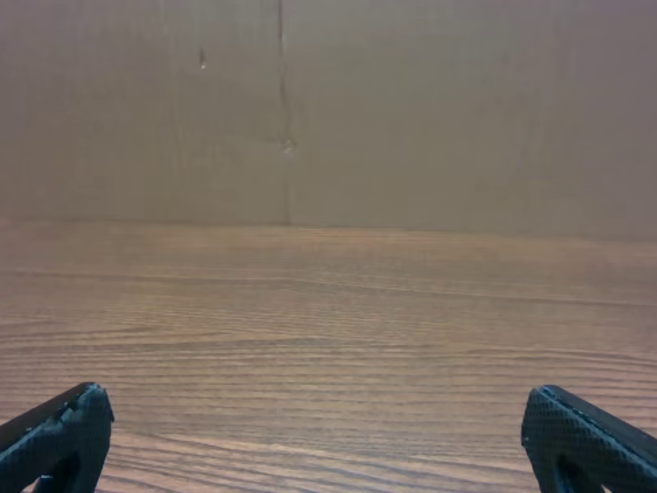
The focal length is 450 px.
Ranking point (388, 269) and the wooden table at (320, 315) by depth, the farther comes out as point (388, 269).
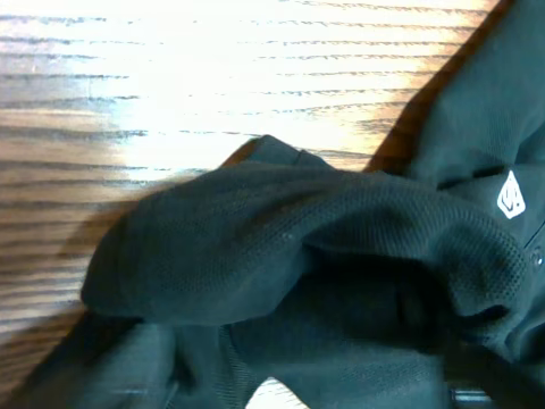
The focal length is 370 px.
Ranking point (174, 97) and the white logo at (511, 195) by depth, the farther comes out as the white logo at (511, 195).
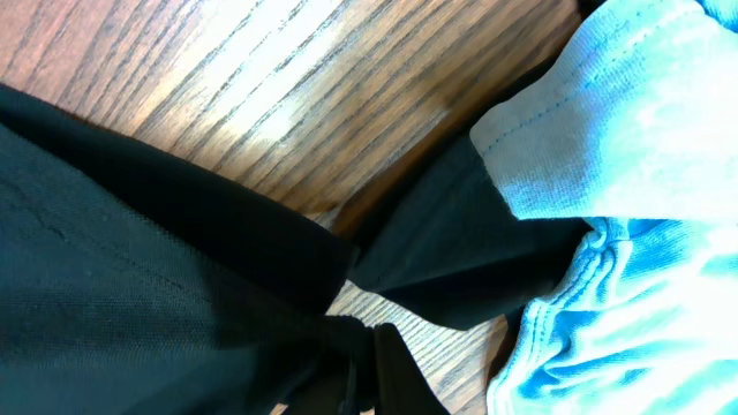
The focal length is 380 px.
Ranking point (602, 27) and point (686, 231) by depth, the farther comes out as point (686, 231).
